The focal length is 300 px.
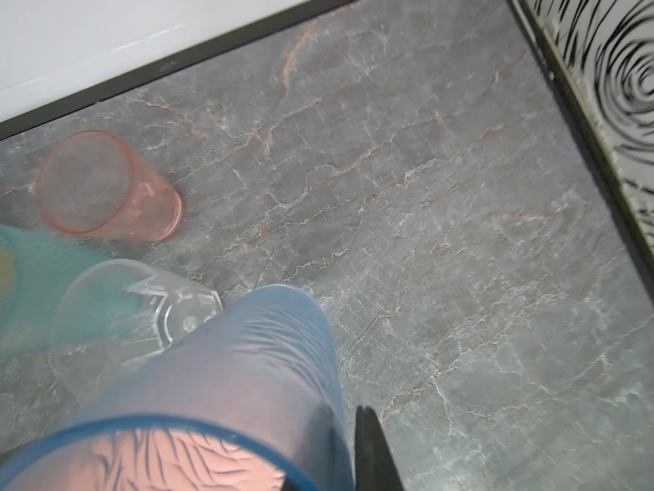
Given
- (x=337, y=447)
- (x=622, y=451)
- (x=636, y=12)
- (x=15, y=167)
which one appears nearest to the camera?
(x=337, y=447)

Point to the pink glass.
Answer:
(102, 187)

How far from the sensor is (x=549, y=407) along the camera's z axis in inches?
9.40

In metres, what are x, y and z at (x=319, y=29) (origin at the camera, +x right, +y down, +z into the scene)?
(-0.007, -0.207, 0.315)

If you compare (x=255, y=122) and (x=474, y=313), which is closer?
(x=474, y=313)

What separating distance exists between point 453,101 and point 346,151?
11.2cm

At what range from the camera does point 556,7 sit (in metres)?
0.320

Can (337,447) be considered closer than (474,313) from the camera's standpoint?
Yes

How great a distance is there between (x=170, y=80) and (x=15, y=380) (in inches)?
12.02

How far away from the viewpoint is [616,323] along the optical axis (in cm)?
24.3

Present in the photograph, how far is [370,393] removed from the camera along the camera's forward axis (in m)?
0.255

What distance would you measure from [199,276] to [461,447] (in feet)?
0.871

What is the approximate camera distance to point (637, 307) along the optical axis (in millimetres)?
243

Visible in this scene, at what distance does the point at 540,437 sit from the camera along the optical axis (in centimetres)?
23.6

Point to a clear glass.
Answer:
(136, 311)

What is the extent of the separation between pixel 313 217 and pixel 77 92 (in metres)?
0.311

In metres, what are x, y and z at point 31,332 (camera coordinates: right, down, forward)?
(-0.179, 0.050, 0.191)

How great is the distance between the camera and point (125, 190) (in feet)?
0.746

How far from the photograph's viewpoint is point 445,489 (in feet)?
0.780
